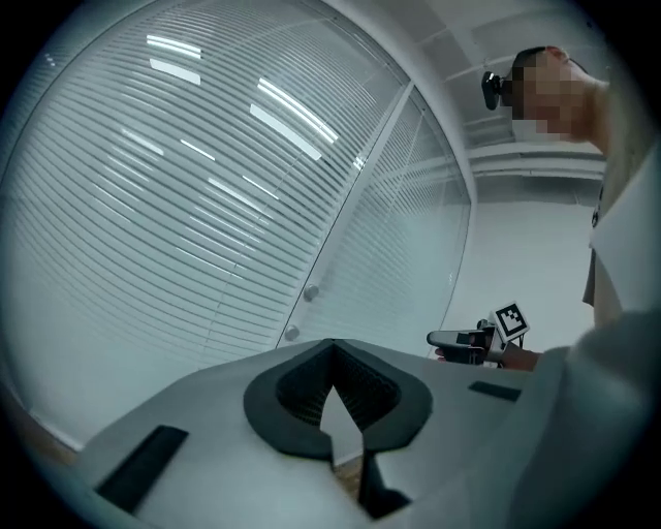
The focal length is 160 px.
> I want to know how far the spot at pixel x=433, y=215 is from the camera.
72.7cm.
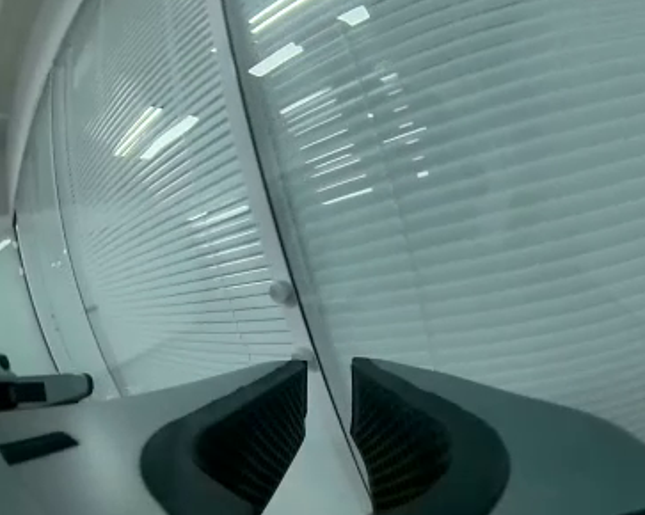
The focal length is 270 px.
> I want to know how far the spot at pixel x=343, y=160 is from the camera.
33.2cm.
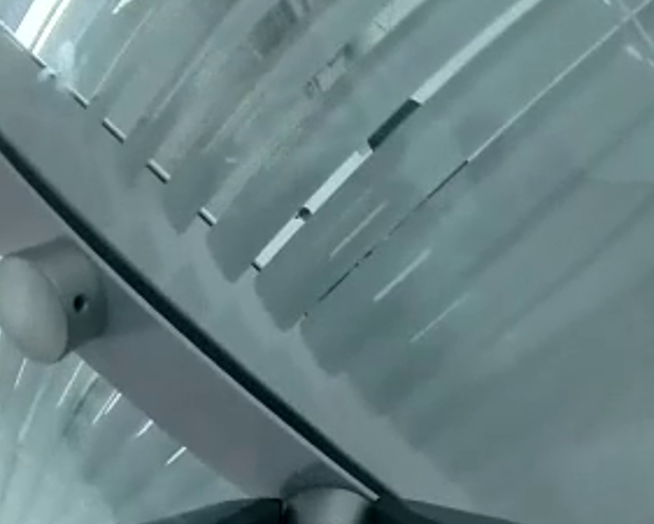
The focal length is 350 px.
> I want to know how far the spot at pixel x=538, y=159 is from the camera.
6.4cm.
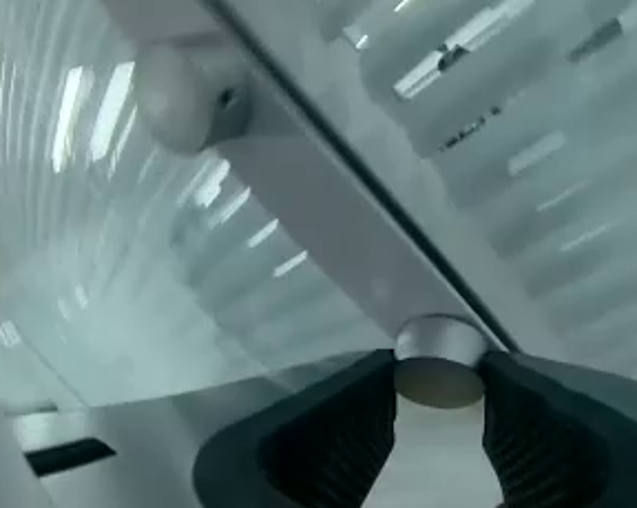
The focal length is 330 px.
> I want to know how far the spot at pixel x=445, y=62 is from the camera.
8.2cm.
